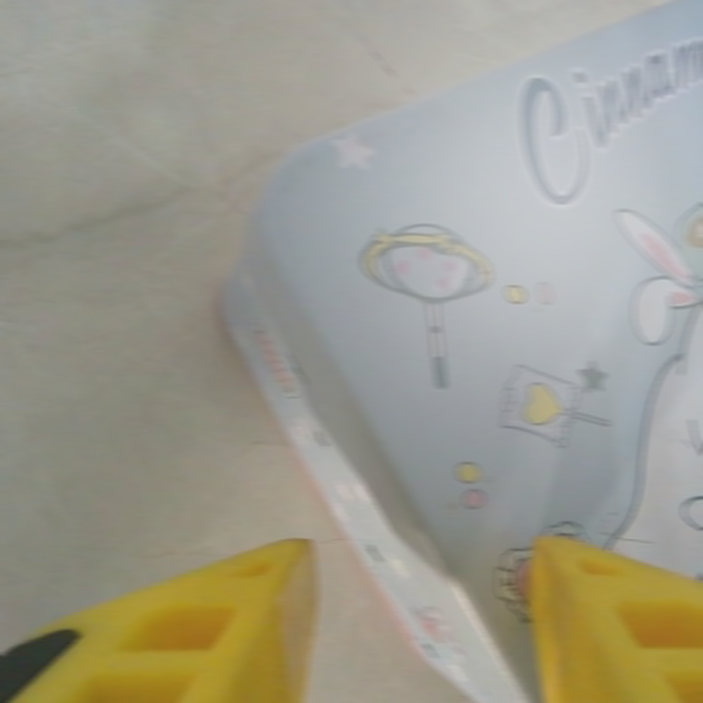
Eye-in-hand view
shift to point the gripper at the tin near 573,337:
Right by 2.8 cm, up by 2.9 cm.
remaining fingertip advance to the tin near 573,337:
2.8 cm.
